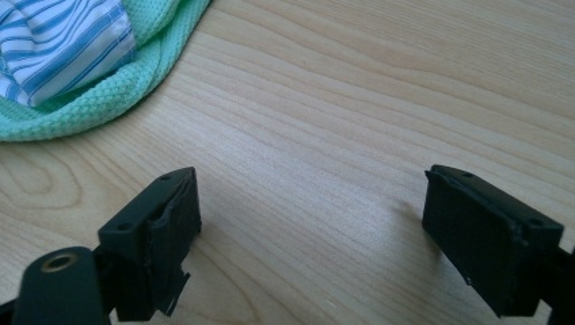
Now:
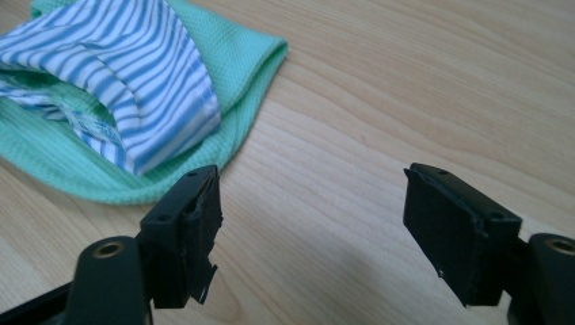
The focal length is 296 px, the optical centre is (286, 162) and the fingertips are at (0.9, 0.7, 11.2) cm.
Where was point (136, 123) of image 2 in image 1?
[28, 47]
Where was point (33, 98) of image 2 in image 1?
out of view
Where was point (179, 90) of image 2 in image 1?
[83, 10]
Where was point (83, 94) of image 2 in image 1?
out of view
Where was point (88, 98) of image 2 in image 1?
out of view
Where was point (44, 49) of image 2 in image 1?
out of view
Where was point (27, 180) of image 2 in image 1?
out of view
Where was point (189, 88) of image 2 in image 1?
[93, 5]
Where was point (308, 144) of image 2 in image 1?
[241, 71]
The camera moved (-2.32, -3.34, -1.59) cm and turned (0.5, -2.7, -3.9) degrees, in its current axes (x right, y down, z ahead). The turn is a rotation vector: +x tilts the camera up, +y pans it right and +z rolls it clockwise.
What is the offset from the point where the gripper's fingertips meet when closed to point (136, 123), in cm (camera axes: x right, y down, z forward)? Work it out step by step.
Match in image 1: (28, 47)
Lens distortion: small
Corrected for the turn = (28, 47) rotated by (-0.5, 2.7, 3.9) degrees = (60, 38)
Disparity in y = 38 − 123 = -85 px
Pixels from centre = 38 − 162 = -124 px
Depth = (focal length × move down − pixels from centre × move ahead) / disparity = (296 × (-3.34) − (-124) × (-1.59)) / (-85) = (-988.64 − 197.16) / (-85) = -1185.8 / (-85) = 14.0 cm
Right of the camera = (x − centre x) × depth / focal length = (136 − 286) × 14.0 / 296 = -7.1 cm
Down from the camera = (y − centre y) × depth / focal length = (123 − 162) × 14.0 / 296 = -1.8 cm
From the fingertips = (right, down, depth) − fingertips = (-7.1, -1.8, 14.0) − (0.9, 0.7, 11.2) = (-8.0, -2.5, 2.8) cm
Between the fingers? no
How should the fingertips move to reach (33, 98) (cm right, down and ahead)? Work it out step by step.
Match in image 1: out of view, so can't triangulate
Depth by eye ≈ 15.1 cm
Right of the camera ≈ -13.1 cm
Down from the camera ≈ -3.3 cm
From the fingertips = (right, down, depth) − fingertips = (-13.1, -3.3, 15.1) − (0.9, 0.7, 11.2) = (-14.0, -4.0, 3.9) cm
Between the fingers? no
